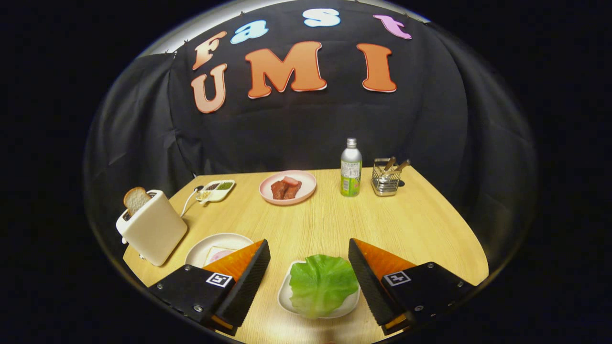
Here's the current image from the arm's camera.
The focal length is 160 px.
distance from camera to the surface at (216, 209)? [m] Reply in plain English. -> From the lens, the surface at (216, 209) is about 0.468 meters away.
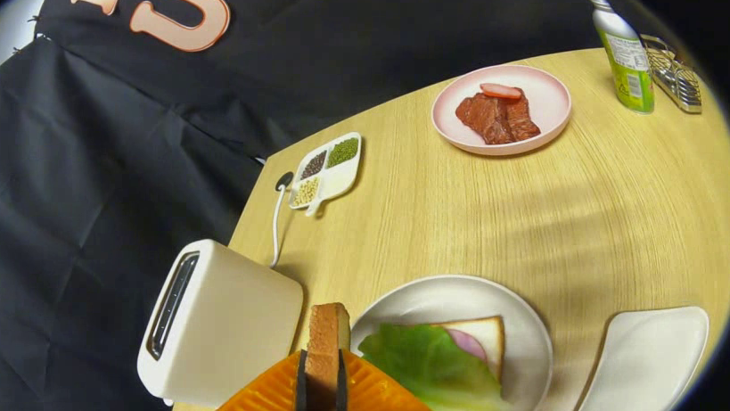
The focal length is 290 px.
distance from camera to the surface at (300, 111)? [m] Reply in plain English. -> From the lens, the surface at (300, 111) is about 0.776 meters away.
